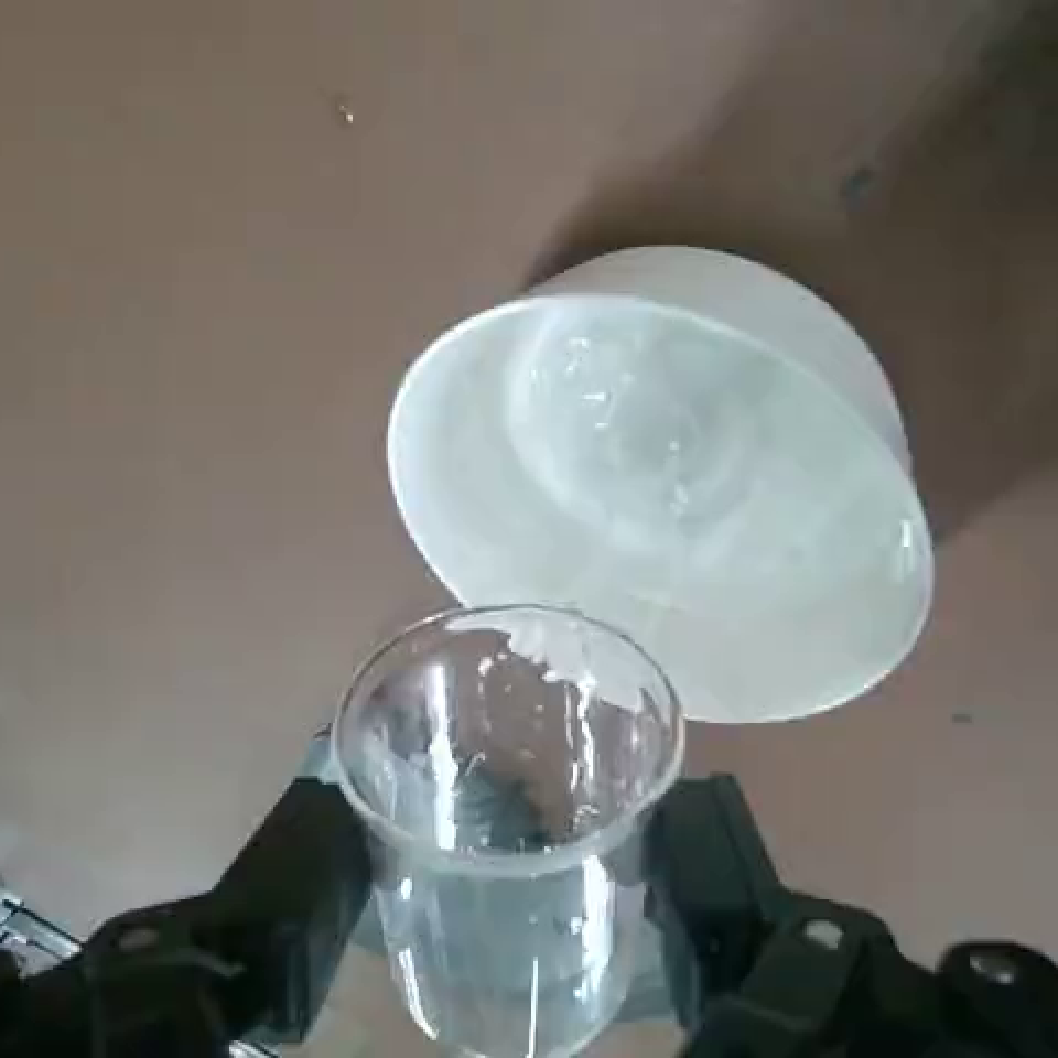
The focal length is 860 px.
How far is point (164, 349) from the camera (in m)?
0.274
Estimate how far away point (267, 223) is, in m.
0.222
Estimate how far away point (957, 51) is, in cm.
14.0
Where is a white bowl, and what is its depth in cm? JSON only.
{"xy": [655, 441], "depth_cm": 21.2}
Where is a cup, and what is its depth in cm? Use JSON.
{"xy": [508, 739], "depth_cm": 14.9}
